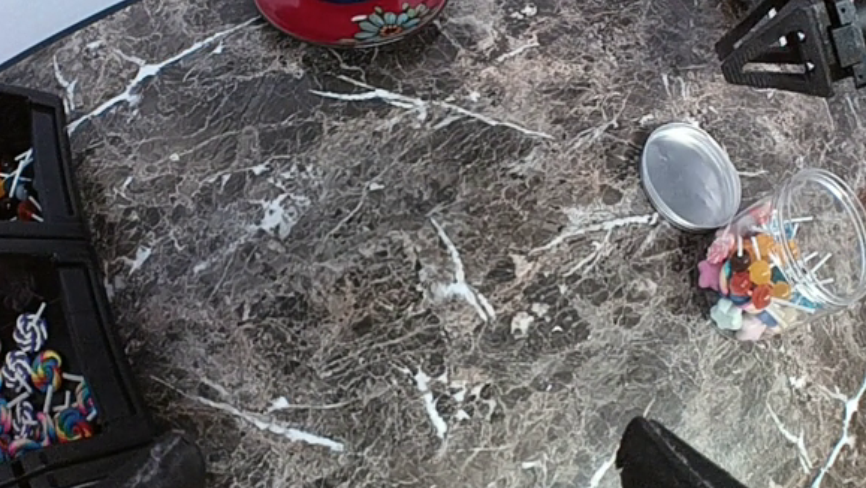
end effector lateral offset to the jar at (791, 262): Right 20.6 cm.
remaining end effector advance to the jar at (791, 262): 12.3 cm.
